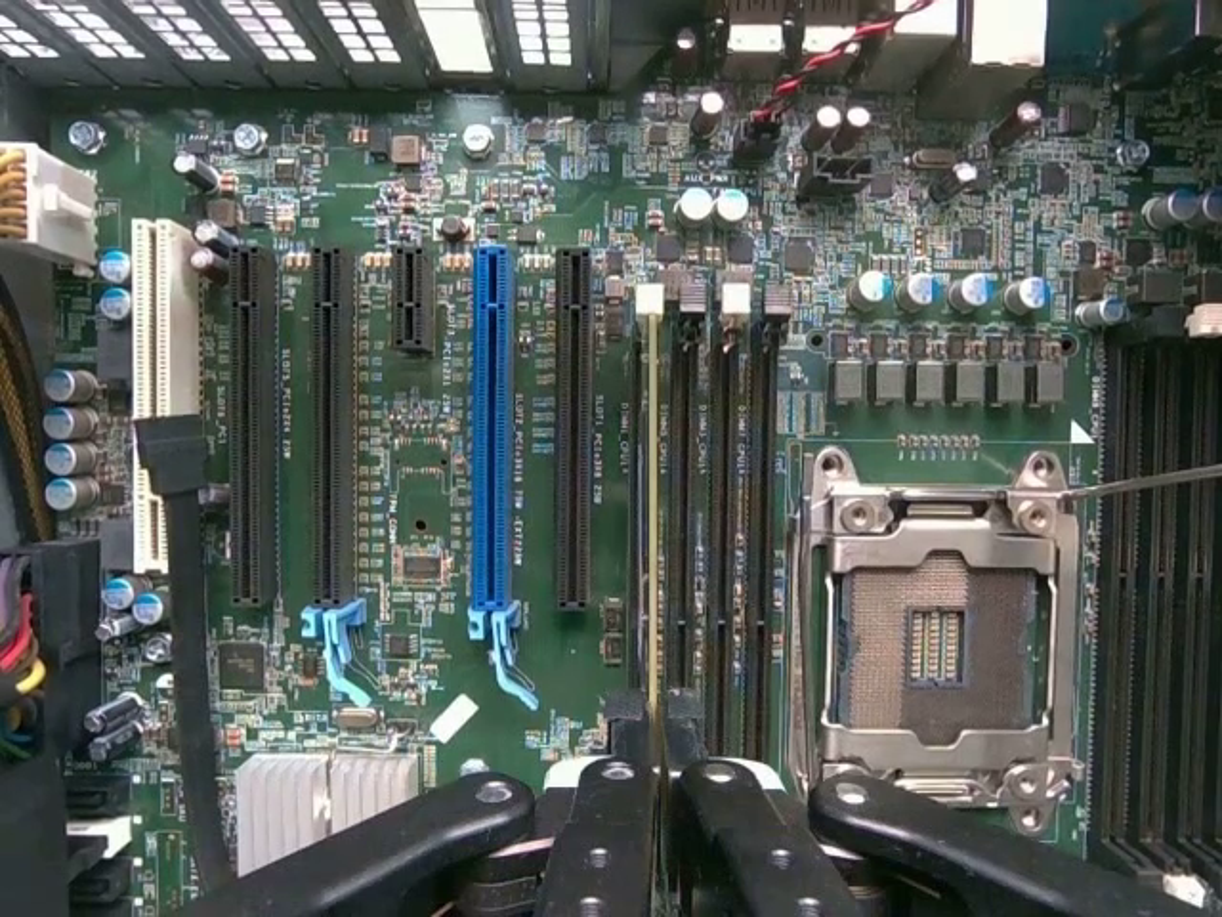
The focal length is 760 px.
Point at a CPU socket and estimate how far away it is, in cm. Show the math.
Pixel: (940, 692)
Endpoints: (791, 640), (1077, 640)
Span in the image = 1077 - 791 = 286 px
True span ≈ 7.6 cm
Depth = focal length × true span / span in the image = 760 × 7.6 / 286 = 20.2 cm
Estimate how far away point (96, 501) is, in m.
0.194
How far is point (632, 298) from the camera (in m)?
0.194
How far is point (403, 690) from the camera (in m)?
0.197
